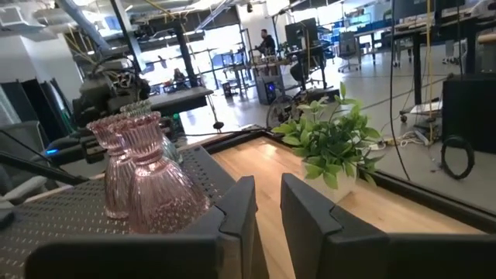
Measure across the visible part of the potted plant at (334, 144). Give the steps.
Physical size ≈ 13.4 cm
Edges: (307, 104), (356, 177)
Size in pixels = √((356 - 307)² + (177 - 104)²) = 88 px
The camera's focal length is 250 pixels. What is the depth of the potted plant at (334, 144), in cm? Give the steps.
Depth = focal length · physical size / size in pixels = 250 · 13.4 / 88 = 38.1 cm
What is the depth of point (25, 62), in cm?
431.7
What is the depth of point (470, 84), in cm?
172.4
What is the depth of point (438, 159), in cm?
194.1
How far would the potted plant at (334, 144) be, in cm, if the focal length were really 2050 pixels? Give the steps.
Depth = focal length · physical size / size in pixels = 2050 · 13.4 / 88 = 312.2 cm
